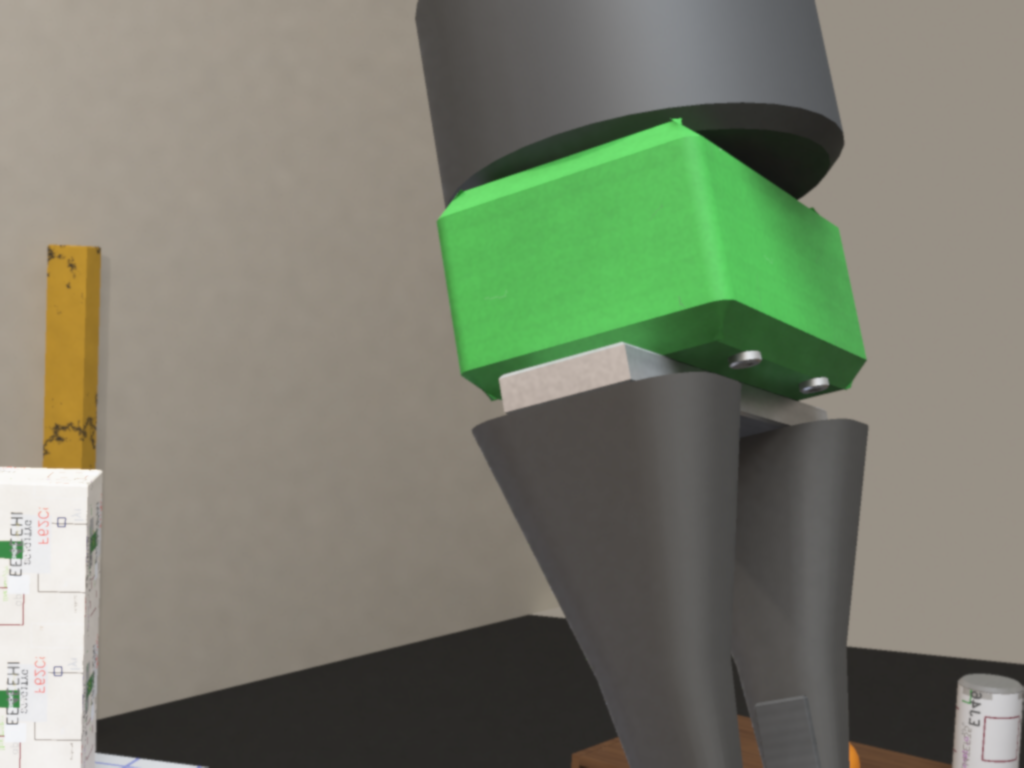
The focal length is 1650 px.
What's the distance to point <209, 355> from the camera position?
4.21 meters.
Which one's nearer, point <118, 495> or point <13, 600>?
Point <13, 600>.
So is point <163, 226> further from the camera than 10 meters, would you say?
Nope.
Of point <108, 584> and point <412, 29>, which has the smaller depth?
Point <108, 584>.
